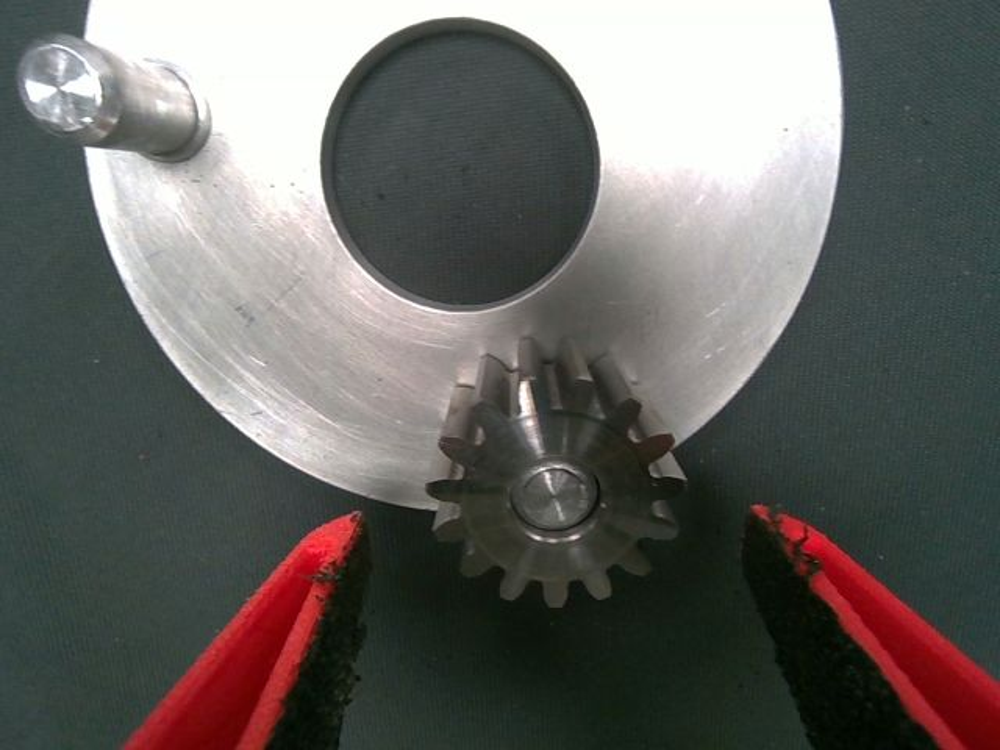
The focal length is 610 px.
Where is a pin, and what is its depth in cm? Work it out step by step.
Location: (555, 496)
Endpoints: (510, 497), (597, 497)
Apparent size = 597 - 510 = 87 px
True size ≈ 1.4 cm
Depth = focal length × true size / apparent size = 610 × 1.4 / 87 = 9.8 cm
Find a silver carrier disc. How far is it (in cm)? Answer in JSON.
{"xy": [719, 236], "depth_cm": 11.1}
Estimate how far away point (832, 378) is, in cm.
12.4
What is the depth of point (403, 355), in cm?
11.9
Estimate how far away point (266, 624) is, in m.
0.070
